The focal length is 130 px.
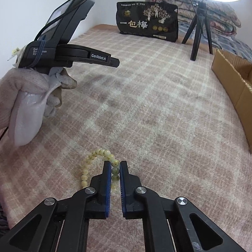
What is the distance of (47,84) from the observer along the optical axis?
13.5 centimetres

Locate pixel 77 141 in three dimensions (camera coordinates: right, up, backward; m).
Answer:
(-0.069, -0.022, -0.178)

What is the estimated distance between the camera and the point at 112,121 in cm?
19.3

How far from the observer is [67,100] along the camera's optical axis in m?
0.227

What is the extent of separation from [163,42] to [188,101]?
0.952ft

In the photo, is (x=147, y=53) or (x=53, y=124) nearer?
(x=53, y=124)

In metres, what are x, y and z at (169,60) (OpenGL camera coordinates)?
(0.112, 0.164, -0.292)

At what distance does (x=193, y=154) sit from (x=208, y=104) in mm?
110

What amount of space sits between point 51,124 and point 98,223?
0.553 feet

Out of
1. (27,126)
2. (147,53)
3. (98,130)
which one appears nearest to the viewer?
(27,126)

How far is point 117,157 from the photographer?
16.2 cm

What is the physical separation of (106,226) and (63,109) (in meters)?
0.197

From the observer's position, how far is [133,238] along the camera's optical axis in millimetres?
105

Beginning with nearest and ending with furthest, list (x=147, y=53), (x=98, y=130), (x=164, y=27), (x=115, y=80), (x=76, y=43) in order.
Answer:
(x=98, y=130)
(x=115, y=80)
(x=147, y=53)
(x=164, y=27)
(x=76, y=43)

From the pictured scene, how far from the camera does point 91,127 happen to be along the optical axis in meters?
0.189

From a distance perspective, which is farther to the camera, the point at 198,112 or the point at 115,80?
the point at 115,80

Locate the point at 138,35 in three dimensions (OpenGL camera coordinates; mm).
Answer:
(56, 346, -415)

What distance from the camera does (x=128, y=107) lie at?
206mm

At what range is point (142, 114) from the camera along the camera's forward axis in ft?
0.643

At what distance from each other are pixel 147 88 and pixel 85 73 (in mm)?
145

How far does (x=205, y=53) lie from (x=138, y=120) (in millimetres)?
380

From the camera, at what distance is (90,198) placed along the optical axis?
0.066 m

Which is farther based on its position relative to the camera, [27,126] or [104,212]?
[27,126]
